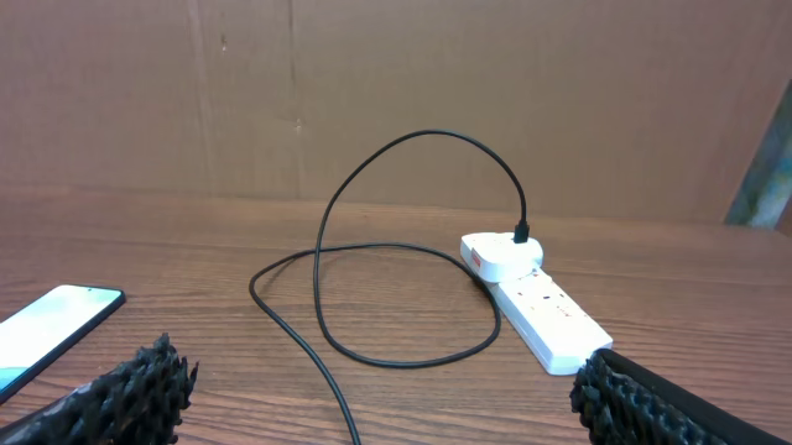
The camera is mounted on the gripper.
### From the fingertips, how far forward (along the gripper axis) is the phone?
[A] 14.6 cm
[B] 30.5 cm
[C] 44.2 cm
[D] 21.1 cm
[D] 21.1 cm

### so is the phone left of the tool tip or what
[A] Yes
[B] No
[A] Yes

